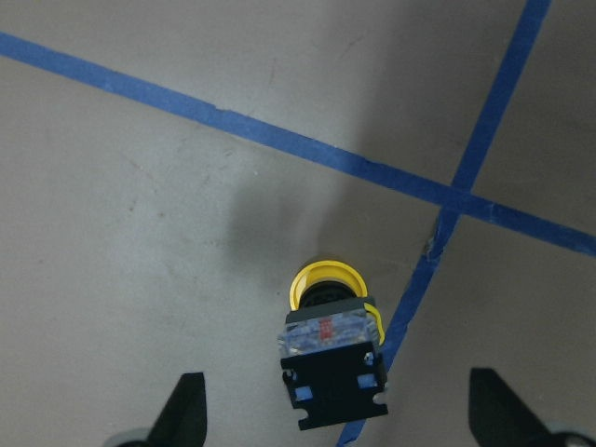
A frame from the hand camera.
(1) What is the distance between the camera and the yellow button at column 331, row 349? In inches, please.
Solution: 5.7 inches
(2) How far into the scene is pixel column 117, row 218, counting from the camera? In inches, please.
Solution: 8.4 inches
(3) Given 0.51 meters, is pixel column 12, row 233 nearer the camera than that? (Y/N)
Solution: Y
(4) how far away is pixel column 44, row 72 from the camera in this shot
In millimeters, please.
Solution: 194 millimeters
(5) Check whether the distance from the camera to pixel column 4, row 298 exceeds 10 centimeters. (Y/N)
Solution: Y
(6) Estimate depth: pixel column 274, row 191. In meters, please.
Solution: 0.207 meters
